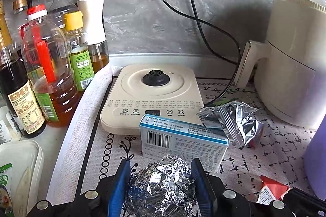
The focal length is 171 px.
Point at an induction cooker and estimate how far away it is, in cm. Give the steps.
Position in the image: (154, 92)
Edges: (108, 99), (201, 99)
Size in pixels = 201 − 108 = 93 px
Real size ≈ 16.7 cm
Depth = focal length × real size ÷ size in pixels = 171 × 16.7 ÷ 93 = 30.7 cm
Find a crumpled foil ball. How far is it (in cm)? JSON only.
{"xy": [162, 192], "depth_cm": 8.4}
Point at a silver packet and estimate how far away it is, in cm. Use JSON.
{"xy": [234, 120], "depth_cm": 17.1}
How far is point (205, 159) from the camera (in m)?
0.201
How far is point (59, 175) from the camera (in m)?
0.180
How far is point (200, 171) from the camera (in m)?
0.100
